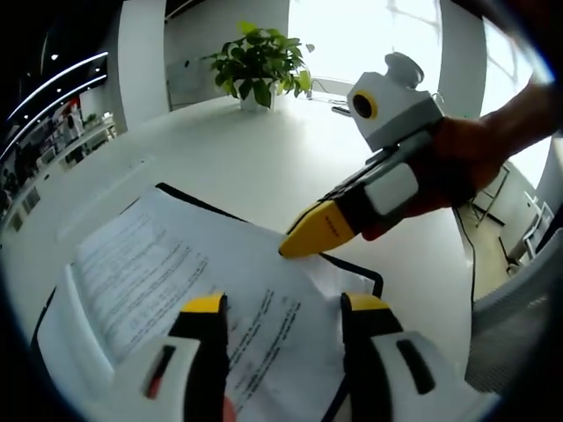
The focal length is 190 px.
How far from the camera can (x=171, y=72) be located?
207.1 centimetres

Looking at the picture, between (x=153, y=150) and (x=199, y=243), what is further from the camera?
(x=153, y=150)

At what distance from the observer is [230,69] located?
46.3cm

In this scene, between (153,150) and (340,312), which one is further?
(153,150)

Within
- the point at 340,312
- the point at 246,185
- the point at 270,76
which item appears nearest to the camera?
the point at 340,312

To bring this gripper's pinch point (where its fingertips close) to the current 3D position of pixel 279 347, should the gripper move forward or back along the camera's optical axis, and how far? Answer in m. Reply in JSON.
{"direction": "back", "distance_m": 0.021}

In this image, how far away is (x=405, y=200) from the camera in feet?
0.303

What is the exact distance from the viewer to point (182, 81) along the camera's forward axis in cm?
216.6

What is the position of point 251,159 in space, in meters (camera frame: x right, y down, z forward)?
(-0.054, -0.086, 0.297)

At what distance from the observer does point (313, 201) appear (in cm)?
21.9

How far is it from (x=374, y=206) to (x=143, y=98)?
2.883 m

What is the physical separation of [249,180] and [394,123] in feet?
0.627

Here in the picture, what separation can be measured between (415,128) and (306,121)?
17.60 inches

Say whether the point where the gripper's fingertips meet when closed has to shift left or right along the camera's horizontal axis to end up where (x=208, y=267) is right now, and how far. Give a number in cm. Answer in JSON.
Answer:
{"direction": "left", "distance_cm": 6.6}

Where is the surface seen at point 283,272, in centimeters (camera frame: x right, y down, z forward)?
(0.0, 4.7, 13.6)

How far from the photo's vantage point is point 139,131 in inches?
21.36

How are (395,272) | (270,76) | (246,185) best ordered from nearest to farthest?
(395,272)
(246,185)
(270,76)

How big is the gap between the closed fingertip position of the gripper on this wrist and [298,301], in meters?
0.009

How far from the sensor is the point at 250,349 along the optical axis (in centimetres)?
9.2

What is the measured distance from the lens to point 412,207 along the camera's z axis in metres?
0.125

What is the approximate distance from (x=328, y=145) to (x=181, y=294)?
358mm

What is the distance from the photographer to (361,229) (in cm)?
10.8

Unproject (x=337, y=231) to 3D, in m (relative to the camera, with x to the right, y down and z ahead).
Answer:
(0.033, 0.012, 0.110)

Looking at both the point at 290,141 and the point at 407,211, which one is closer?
the point at 407,211

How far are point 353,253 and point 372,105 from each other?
0.133m

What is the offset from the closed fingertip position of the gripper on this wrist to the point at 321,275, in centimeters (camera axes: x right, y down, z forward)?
(2.6, -0.9, 2.0)

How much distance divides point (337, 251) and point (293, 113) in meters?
0.549
